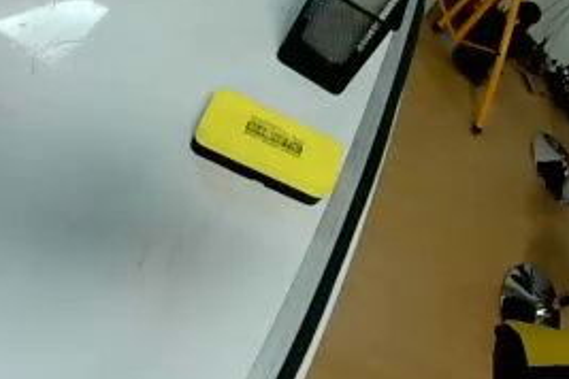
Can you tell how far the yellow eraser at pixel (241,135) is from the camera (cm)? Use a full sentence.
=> The yellow eraser at pixel (241,135) has a depth from the camera of 32.8 cm.
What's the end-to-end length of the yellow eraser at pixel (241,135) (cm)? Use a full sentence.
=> A ruler laid along the yellow eraser at pixel (241,135) would read about 10.8 cm.
